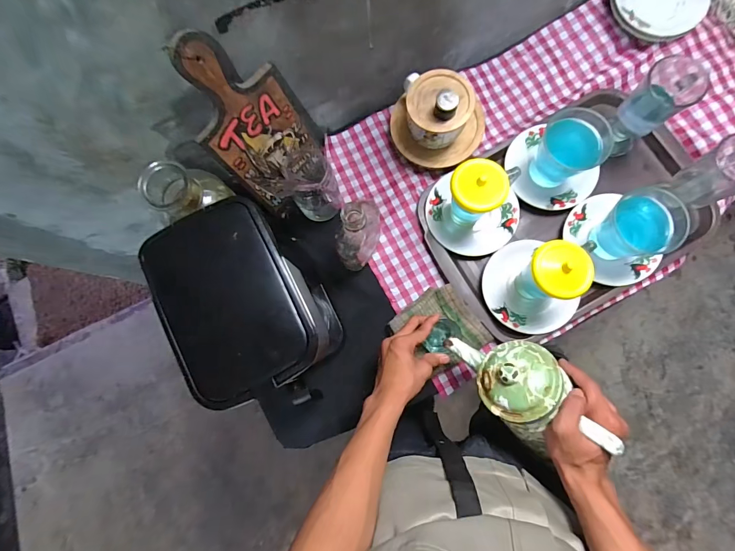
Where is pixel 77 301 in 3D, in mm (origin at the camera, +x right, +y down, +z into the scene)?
(-1201, 110, 1489)

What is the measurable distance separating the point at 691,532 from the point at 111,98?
174.7 cm

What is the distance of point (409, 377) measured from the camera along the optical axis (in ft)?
1.538

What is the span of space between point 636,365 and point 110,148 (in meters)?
1.481

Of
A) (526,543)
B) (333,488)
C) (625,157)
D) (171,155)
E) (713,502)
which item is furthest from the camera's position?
(713,502)

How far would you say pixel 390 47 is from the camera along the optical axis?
0.540 m

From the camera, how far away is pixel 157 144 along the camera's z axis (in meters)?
0.511

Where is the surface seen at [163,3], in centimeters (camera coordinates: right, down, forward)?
(-20.2, -27.0, 35.6)

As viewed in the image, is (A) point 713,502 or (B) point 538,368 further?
(A) point 713,502

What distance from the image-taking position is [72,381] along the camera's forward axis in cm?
125.3

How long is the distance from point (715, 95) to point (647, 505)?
3.873 feet

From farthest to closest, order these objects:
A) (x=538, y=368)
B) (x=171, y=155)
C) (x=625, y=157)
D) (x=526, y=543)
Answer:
1. (x=625, y=157)
2. (x=171, y=155)
3. (x=538, y=368)
4. (x=526, y=543)

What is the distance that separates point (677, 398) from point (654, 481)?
269 millimetres

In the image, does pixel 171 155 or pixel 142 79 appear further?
pixel 171 155

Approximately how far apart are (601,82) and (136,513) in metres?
1.722

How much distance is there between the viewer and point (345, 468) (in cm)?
37.8

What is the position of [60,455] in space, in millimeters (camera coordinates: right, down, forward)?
(-1009, 592, 1180)

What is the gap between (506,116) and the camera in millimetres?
626

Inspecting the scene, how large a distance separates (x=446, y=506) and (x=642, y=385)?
1152 millimetres

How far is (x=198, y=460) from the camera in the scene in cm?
126.1

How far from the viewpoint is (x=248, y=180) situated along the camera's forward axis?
54.5cm

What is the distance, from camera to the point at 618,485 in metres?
1.128

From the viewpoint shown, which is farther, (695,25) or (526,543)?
(695,25)
